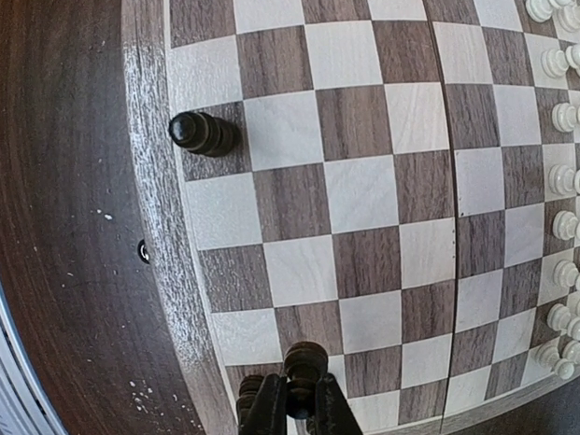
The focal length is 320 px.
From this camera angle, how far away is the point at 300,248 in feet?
0.443

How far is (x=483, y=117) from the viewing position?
124mm

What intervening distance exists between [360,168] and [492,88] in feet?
0.261

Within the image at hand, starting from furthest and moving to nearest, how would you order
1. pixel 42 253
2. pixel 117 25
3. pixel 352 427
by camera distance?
pixel 42 253, pixel 117 25, pixel 352 427

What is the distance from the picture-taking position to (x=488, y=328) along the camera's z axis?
5.56 inches

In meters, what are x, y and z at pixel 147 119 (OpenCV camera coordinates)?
(-0.064, -0.044, 0.127)

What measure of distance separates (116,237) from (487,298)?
20.3cm

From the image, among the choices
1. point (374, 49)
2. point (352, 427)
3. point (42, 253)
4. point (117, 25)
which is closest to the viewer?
point (352, 427)

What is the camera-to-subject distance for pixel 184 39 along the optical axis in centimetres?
12.0

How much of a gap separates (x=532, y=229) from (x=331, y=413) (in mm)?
141

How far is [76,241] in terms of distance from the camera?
162mm

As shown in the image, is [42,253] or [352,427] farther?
[42,253]

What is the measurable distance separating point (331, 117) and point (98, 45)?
0.143 meters

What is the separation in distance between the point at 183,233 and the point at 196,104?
0.186 ft

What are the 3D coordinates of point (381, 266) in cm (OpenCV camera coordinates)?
(4.1, 2.2, 13.6)

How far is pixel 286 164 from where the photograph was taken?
0.425ft

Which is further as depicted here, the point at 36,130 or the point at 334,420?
the point at 36,130

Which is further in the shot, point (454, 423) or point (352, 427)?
point (454, 423)

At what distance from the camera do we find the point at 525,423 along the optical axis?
0.187 meters

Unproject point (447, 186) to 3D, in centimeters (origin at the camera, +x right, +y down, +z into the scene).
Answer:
(7.0, -1.4, 12.9)

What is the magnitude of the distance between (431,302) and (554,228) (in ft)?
0.274

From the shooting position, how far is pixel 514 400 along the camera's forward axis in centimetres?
15.2

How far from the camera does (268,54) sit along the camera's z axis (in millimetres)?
122
